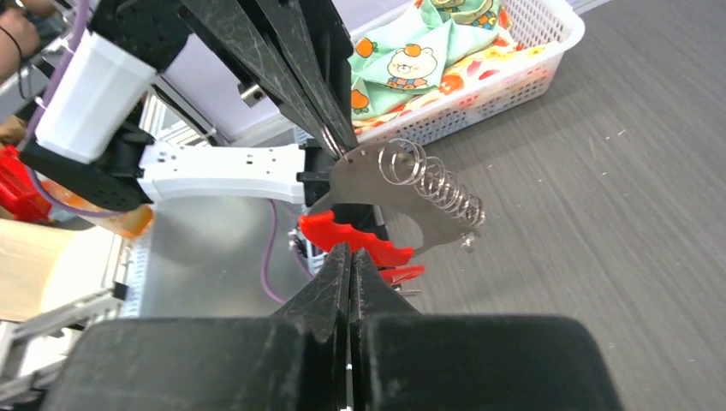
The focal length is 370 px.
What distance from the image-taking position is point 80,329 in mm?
681

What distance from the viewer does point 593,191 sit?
45.2 centimetres

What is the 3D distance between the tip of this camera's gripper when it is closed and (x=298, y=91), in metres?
0.085

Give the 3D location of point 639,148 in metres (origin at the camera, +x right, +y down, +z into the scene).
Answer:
(0.350, -0.077, 0.456)

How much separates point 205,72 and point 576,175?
23.89 inches

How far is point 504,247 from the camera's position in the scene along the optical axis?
1.511 feet

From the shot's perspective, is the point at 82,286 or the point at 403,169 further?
the point at 82,286

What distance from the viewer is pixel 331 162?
17.69 inches

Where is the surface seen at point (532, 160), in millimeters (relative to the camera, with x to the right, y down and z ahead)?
(237, -68, 504)

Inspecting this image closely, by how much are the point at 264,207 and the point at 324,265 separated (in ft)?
1.833

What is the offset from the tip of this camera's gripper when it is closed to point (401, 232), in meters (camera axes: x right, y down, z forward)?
(0.063, 0.014, 0.378)

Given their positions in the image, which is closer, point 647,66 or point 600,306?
point 600,306

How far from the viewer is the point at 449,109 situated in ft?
1.654

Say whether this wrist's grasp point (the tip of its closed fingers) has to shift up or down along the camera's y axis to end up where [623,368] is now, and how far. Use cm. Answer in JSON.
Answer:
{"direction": "down", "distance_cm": 13.7}

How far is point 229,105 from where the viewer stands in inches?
27.81

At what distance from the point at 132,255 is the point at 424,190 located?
0.724m

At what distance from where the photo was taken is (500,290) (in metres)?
0.438

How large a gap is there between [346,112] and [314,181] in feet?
0.778

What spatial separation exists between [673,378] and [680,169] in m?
0.237

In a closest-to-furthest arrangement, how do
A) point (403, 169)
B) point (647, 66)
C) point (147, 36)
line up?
point (403, 169) < point (147, 36) < point (647, 66)

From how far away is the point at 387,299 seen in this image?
9.0 cm

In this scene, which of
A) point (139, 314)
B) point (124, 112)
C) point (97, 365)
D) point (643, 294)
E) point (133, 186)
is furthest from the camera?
point (139, 314)

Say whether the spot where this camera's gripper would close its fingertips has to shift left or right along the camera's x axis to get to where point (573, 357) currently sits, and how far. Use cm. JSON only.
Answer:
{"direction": "right", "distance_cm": 2.2}

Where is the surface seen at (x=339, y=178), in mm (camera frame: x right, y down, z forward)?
(-10, -16, 192)

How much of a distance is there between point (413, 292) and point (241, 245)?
0.316 metres

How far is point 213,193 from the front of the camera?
1.499 ft

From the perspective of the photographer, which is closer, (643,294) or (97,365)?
(97,365)
